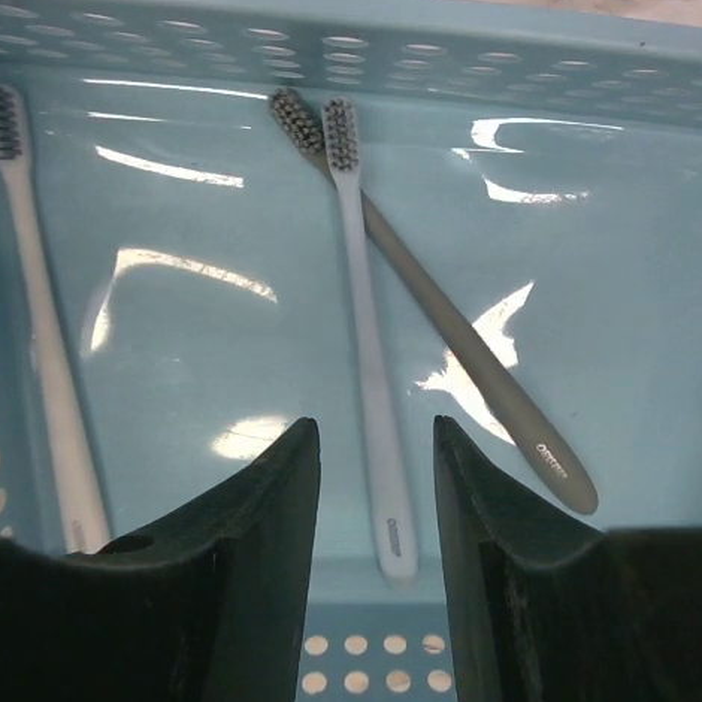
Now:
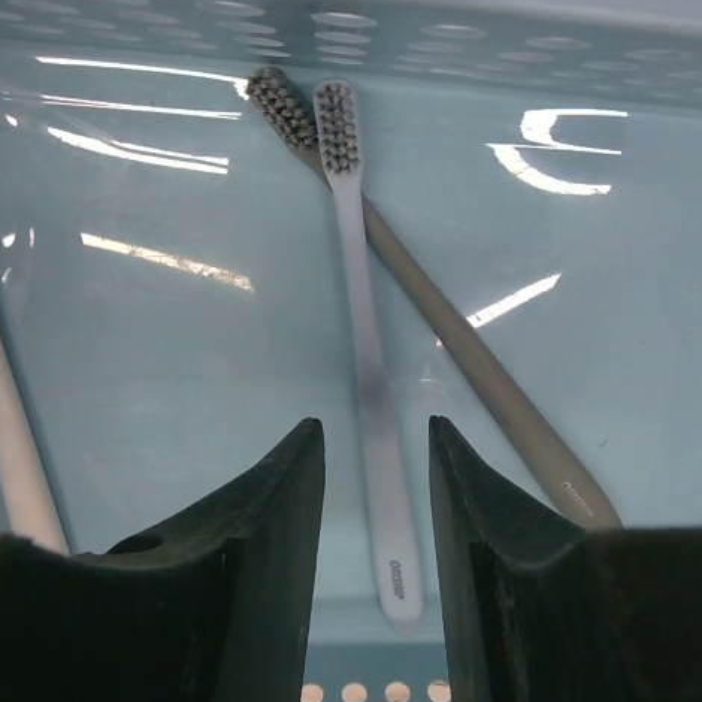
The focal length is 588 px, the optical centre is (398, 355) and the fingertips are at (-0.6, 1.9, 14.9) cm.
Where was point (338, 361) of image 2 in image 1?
[343, 348]
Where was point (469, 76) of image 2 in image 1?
[447, 93]
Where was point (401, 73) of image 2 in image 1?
[392, 92]
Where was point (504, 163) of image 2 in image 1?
[484, 169]
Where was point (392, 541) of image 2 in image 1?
[389, 504]
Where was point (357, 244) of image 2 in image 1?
[359, 236]
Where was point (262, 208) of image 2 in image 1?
[279, 206]
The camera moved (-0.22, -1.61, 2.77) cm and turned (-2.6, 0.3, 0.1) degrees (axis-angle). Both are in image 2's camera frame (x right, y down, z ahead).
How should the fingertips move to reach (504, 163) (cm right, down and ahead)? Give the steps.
In image 1: (484, 169)
Lens distortion: small
Corrected for the turn = (484, 169) rotated by (2.6, -0.3, -0.1) degrees = (482, 139)
Shift in y = 139 - 163 = -24 px
Pixels from centre = 139 - 355 = -216 px
Depth = (focal length * move down - pixels from centre * move ahead) / shift = (588 * (-1.61) - (-216) * 2.77) / (-24) = (-946.68 - (-598.32)) / (-24) = -348.36 / (-24) = 14.5 cm
Right of the camera = (x - centre x) * depth / focal length = (504 - 398) * 14.5 / 588 = 2.6 cm
Down from the camera = (y - centre y) * depth / focal length = (163 - 355) * 14.5 / 588 = -4.7 cm
Offset = (right, down, depth) - fingertips = (2.6, -4.7, 14.5) - (-0.6, 1.9, 14.9) = (3.2, -6.6, -0.4) cm
Between the fingers? no
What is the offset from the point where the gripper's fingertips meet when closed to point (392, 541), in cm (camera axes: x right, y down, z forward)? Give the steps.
In image 1: (389, 504)
Lens distortion: small
Corrected for the turn = (389, 504) rotated by (2.6, -0.3, -0.1) degrees = (386, 476)
Shift in y = 476 - 541 = -65 px
Pixels from centre = 476 - 355 = 121 px
Depth = (focal length * move down - pixels from centre * move ahead) / shift = (588 * (-1.61) - 121 * 2.77) / (-65) = (-946.68 - 335.17) / (-65) = -1281.85 / (-65) = 19.7 cm
Right of the camera = (x - centre x) * depth / focal length = (392 - 398) * 19.7 / 588 = -0.2 cm
Down from the camera = (y - centre y) * depth / focal length = (541 - 355) * 19.7 / 588 = 6.2 cm
Offset = (right, down, depth) - fingertips = (-0.2, 6.2, 19.7) - (-0.6, 1.9, 14.9) = (0.4, 4.3, 4.8) cm
Between the fingers? no
